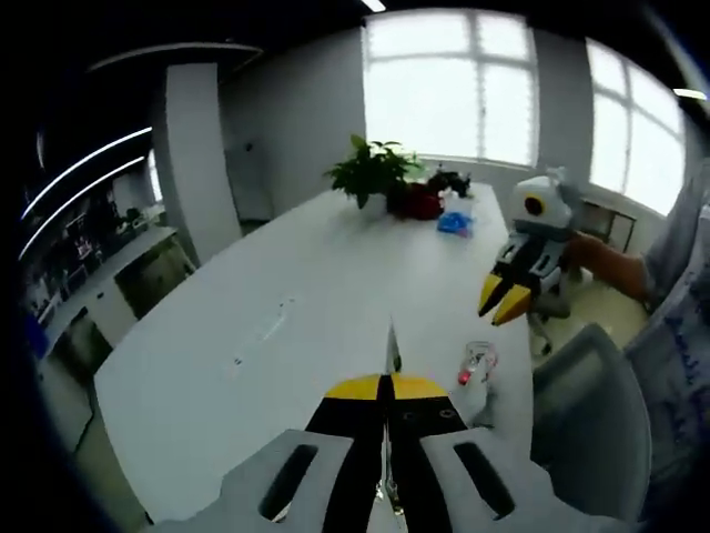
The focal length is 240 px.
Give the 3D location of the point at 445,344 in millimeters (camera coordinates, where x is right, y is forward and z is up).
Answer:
(138, 449, -144)

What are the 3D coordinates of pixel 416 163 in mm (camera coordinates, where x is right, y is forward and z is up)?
(190, 1046, 534)

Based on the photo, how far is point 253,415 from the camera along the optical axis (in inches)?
12.79

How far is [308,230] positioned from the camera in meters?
1.00

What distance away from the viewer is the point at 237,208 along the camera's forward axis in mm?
2875

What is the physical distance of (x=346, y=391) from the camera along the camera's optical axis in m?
0.09

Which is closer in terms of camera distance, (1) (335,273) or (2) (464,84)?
(1) (335,273)

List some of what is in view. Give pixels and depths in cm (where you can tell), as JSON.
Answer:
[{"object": "white table", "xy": [288, 322], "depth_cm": 52.7}, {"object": "small clear bottle", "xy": [479, 363]}]

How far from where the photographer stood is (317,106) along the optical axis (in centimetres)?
198.2

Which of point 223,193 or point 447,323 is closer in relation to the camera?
point 447,323

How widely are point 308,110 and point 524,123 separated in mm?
2211

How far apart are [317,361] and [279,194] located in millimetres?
2803

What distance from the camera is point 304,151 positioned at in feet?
7.59

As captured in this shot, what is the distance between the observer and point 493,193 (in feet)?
4.61

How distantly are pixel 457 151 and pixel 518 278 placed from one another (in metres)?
2.20

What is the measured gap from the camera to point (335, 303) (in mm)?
578

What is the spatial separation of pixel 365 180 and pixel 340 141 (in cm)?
164.6

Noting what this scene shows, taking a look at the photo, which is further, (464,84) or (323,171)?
(323,171)
